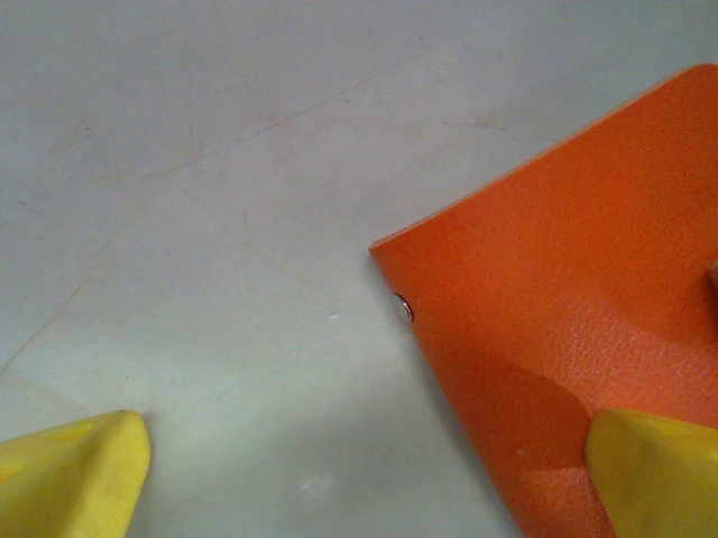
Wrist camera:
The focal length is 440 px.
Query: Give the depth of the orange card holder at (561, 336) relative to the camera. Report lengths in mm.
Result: 88 millimetres
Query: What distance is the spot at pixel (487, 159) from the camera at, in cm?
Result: 9.5 centimetres
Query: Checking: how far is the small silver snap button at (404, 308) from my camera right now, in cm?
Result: 9.2 centimetres
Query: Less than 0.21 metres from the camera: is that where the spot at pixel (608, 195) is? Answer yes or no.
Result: yes
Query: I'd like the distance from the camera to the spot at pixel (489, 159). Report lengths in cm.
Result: 9.5 centimetres
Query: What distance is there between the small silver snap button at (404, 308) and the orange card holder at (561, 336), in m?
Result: 0.032 metres
